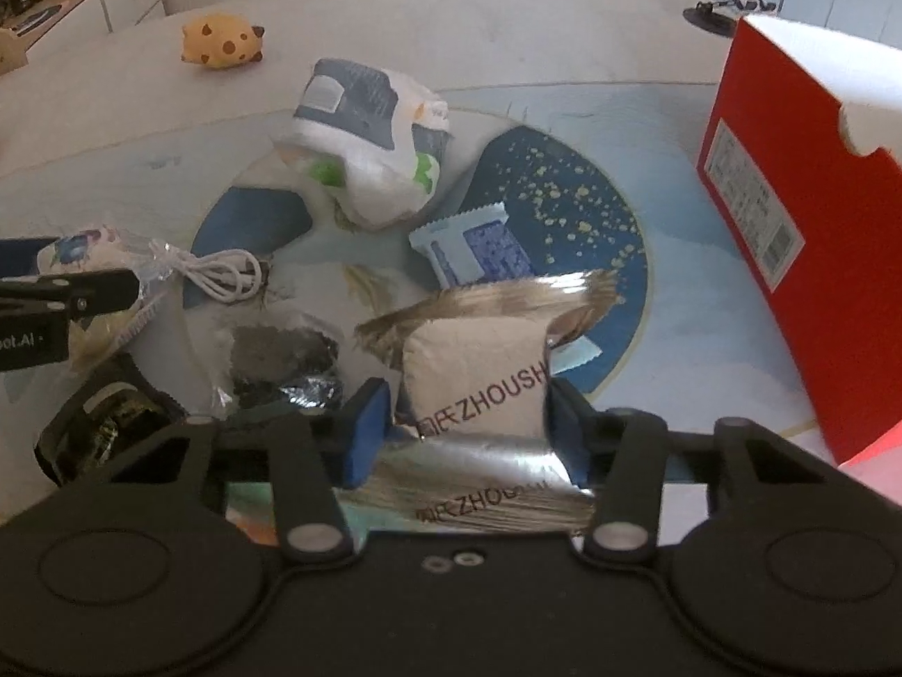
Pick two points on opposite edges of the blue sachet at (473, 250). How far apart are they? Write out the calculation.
Actual size: about 4.2 cm
Edge pixels: (430, 263), (515, 239)
Size in the image = sqrt((515 - 430)^2 + (263 - 239)^2) = 88 px
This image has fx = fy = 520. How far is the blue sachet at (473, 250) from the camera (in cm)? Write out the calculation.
Distance = focal length * actual size / size in the image = 520 * 4.2 / 88 = 24.8 cm
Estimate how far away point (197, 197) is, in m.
0.289
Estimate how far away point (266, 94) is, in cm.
36.9
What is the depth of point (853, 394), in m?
0.169
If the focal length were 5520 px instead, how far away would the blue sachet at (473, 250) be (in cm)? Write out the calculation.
Distance = focal length * actual size / size in the image = 5520 * 4.2 / 88 = 263.5 cm
